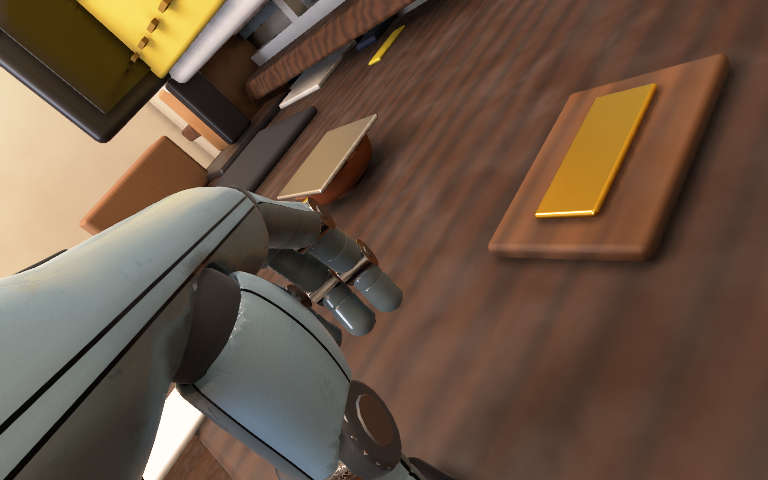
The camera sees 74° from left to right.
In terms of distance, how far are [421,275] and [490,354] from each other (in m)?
0.10

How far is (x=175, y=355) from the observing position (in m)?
0.09

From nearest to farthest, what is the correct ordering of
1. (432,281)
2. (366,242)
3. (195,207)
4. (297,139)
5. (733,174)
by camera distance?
(195,207)
(733,174)
(432,281)
(366,242)
(297,139)

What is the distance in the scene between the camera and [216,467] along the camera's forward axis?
1.88 m

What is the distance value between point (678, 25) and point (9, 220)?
2.27 metres

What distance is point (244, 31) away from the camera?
1308 mm

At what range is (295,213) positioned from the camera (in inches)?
7.17

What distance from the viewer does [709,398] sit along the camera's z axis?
0.606 feet

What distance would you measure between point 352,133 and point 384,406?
44.8 cm

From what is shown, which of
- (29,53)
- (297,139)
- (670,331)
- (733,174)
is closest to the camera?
(670,331)

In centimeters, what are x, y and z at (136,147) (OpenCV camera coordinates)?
(-106.2, -39.7, 218.9)

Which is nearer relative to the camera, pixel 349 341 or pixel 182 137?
pixel 349 341

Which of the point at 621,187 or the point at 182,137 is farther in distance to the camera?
the point at 182,137

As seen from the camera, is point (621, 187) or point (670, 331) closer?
point (670, 331)

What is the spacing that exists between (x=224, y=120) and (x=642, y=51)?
1.06m

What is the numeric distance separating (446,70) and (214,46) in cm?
54.9

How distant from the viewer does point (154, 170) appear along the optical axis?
3.875ft

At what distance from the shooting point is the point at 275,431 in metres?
0.11

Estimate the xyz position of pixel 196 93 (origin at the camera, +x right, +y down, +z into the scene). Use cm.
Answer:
(-44.0, -34.4, 119.6)

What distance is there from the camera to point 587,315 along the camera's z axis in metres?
0.24

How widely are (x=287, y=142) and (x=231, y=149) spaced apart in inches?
15.47

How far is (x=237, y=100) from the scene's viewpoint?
132.3 cm

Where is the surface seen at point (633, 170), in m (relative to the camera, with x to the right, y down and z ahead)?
(0.131, -0.037, 0.269)
